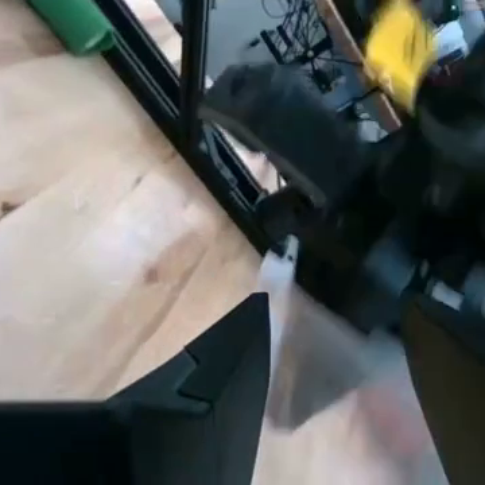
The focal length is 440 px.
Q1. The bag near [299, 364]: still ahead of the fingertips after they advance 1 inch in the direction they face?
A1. Yes

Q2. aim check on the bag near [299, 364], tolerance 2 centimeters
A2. No

